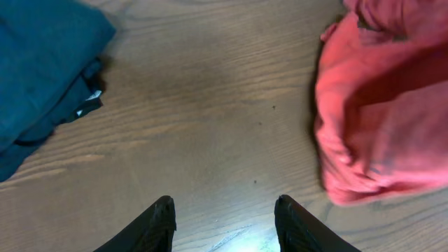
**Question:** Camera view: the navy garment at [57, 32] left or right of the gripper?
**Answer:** left

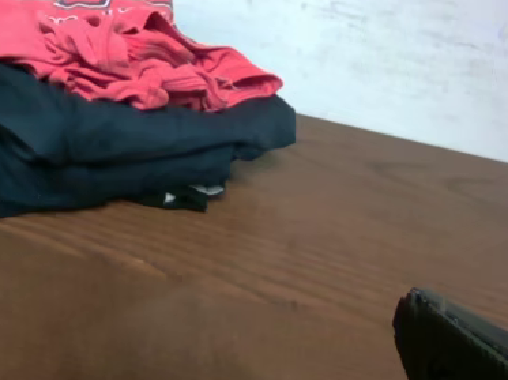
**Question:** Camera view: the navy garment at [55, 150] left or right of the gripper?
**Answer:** left

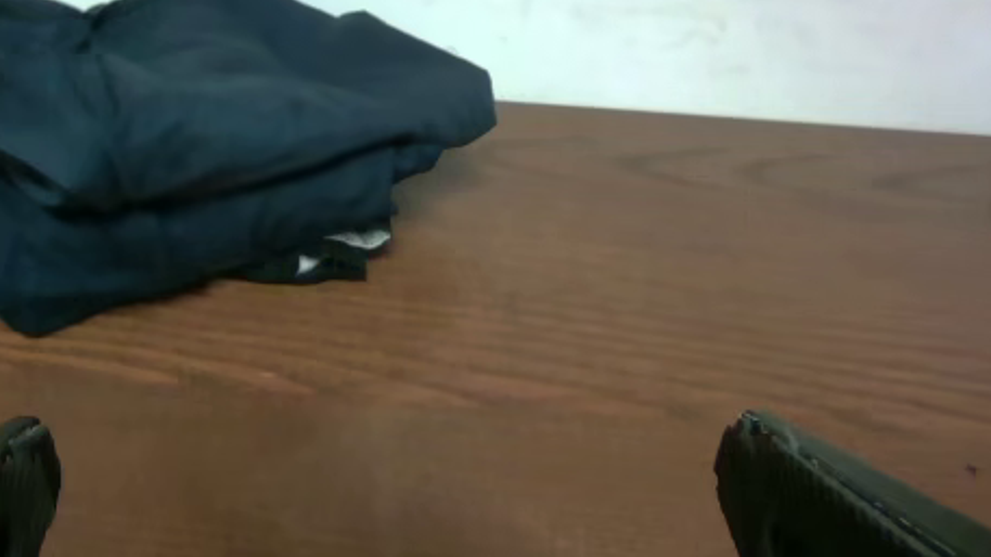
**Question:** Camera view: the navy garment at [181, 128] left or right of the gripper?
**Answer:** left

